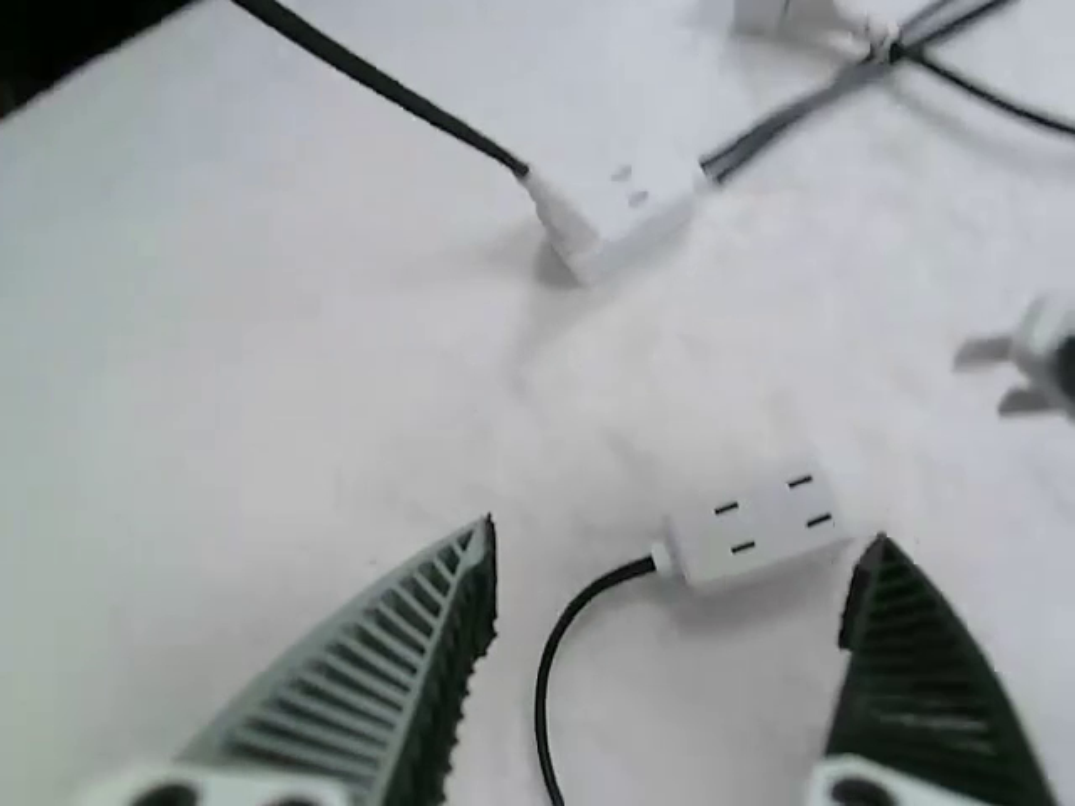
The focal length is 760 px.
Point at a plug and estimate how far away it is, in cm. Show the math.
Location: (726, 541)
Opposite edges: (657, 564), (835, 504)
Size in pixels = √((835 - 657)² + (564 - 504)²) = 188 px
Real size ≈ 5.5 cm
Depth = focal length · real size / size in pixels = 760 · 5.5 / 188 = 22.2 cm
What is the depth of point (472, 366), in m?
0.27
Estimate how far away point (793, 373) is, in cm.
24.0
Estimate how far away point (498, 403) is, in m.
0.26
